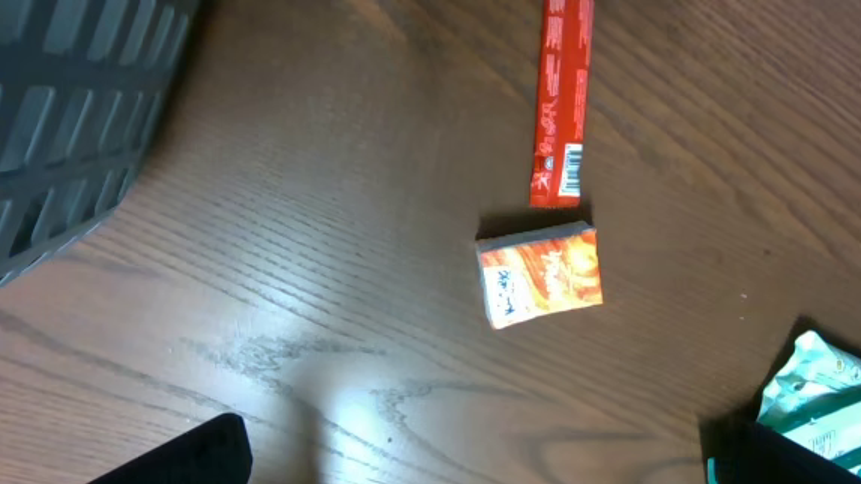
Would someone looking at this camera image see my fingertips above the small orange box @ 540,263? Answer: nope
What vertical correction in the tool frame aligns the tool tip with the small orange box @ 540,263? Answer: down: 5.3 cm
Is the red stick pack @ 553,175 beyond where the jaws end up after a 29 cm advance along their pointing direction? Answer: nope
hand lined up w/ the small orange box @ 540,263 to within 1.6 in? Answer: nope
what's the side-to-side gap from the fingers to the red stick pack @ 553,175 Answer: right: 4.7 cm
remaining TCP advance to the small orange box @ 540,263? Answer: 19.5 cm
